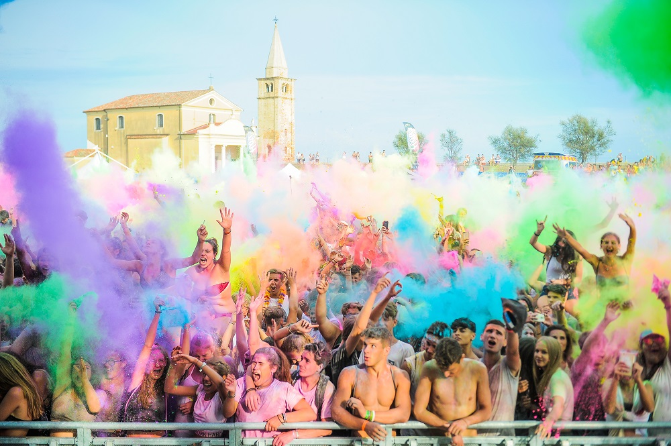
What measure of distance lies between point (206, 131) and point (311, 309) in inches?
152

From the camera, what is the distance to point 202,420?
13.8ft

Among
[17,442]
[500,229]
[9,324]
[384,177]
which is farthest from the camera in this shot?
[384,177]

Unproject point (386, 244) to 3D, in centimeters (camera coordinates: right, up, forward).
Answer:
(55, -23, 733)

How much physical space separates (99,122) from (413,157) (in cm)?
379

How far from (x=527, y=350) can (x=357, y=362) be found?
1090 millimetres

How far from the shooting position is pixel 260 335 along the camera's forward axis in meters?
4.87

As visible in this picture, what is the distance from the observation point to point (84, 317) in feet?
15.8

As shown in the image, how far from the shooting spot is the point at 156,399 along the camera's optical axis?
171 inches

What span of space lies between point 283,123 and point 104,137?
8.64ft

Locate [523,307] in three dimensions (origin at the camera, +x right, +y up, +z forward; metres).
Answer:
(1.26, -0.57, 4.64)

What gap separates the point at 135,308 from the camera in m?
4.96

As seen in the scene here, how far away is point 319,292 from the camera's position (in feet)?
15.4

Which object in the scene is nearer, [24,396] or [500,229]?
[24,396]

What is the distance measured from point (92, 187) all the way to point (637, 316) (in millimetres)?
4986

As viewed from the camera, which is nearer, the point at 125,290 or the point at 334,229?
the point at 125,290

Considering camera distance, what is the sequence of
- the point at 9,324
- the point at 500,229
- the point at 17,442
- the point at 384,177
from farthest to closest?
the point at 384,177 > the point at 500,229 > the point at 9,324 > the point at 17,442

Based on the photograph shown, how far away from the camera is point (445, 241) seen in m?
7.07

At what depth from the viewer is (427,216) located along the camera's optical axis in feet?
26.0

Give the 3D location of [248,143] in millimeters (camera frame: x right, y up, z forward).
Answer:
(-1187, 1081, 9406)

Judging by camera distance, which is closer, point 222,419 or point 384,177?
point 222,419

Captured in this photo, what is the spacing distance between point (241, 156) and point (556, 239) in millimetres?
4559

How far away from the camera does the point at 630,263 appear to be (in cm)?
507
